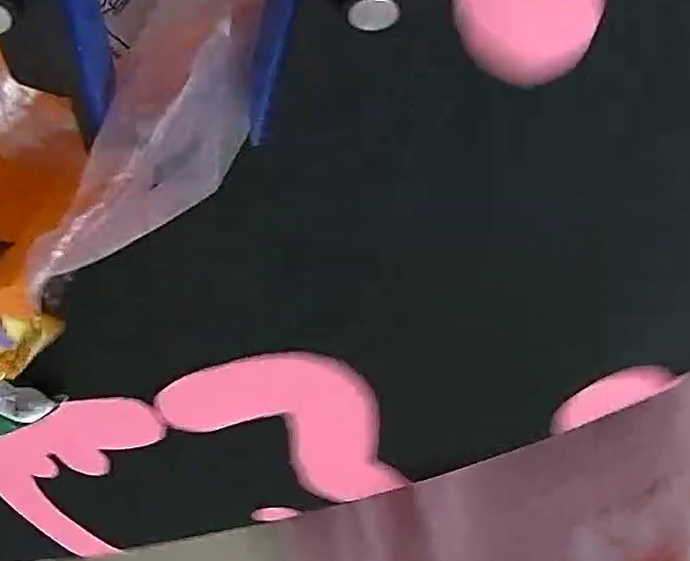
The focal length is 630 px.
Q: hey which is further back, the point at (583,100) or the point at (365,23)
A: the point at (583,100)
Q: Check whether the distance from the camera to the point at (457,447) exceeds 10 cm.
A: yes
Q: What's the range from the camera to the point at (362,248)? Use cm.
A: roughly 18.8 cm
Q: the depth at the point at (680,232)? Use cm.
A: roughly 19.3 cm
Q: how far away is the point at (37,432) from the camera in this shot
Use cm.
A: roughly 24.2 cm
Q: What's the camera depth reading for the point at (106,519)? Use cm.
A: roughly 29.0 cm
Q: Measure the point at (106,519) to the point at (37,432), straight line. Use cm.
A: roughly 7.6 cm
